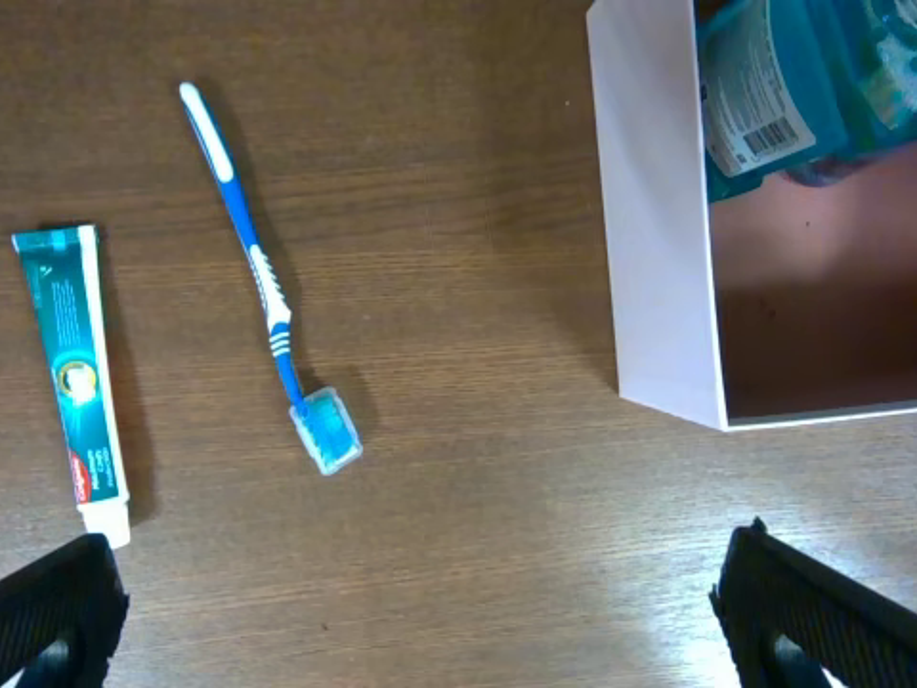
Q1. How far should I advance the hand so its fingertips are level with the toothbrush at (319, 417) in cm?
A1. ~17.5 cm

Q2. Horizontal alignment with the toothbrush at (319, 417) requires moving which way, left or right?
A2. left

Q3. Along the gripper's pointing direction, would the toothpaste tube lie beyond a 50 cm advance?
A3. no

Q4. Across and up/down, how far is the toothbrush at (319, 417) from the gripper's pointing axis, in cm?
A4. left by 4.8 cm, down by 8.6 cm

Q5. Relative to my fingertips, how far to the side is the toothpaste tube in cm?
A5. left by 16.4 cm

